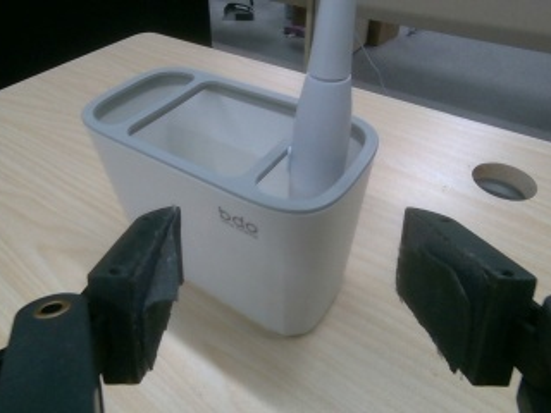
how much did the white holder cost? i can't tell what it cost from a photo.
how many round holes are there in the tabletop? there's one round hole in the tabletop.
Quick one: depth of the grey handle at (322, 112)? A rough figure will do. approximately 14 cm
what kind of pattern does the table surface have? it has a light wood grain pattern.
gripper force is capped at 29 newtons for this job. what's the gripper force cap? 29 newtons
